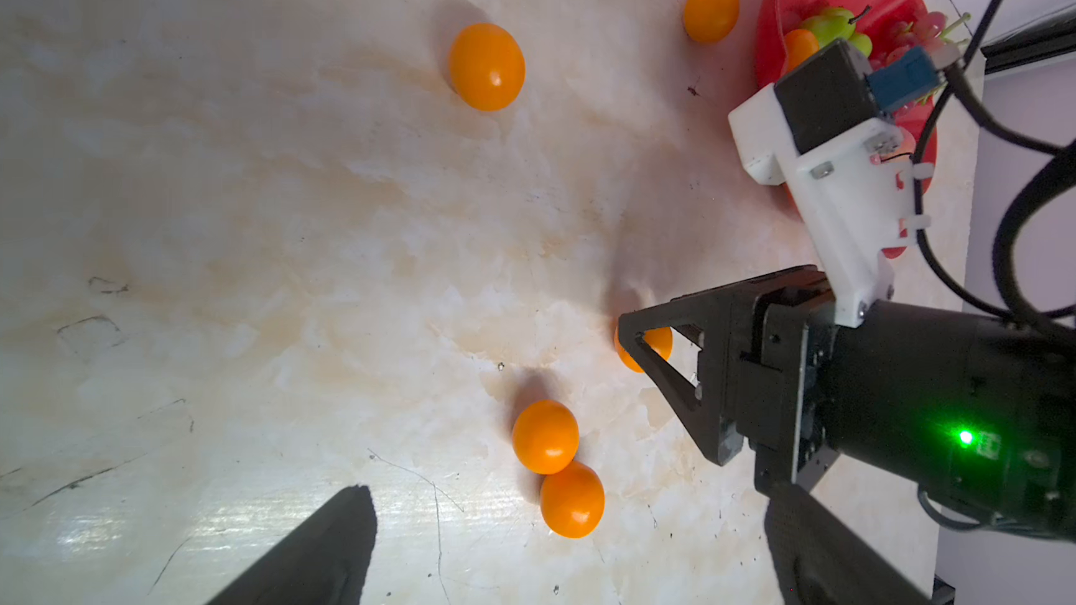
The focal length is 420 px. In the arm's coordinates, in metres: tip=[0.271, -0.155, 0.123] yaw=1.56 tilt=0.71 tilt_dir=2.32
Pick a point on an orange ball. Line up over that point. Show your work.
Orange ball: pixel (570, 492)
Where the gripper would land: (429, 394)
Gap right in the image: about 0.063 m
Gap up in the image: about -0.049 m
Image right, in the arm's axes = (cos(yaw), sin(yaw)) = (cos(1.56), sin(1.56)) = (0.011, 1.000)
Image up, in the arm's axes = (-sin(yaw), cos(yaw)) = (-1.000, 0.011)
Move = gap right * image right + gap up * image up = 0.063 * (0.011, 1.000) + (-0.049) * (-1.000, 0.011) = (0.050, 0.062) m
New position = tip + move = (0.271, -0.155) + (0.050, 0.062) = (0.321, -0.093) m
Length of the move = sqrt(0.050^2 + 0.062^2) = 0.080 m
Lined up before the move (within 0.02 m)? 0.080 >= 0.02, so no
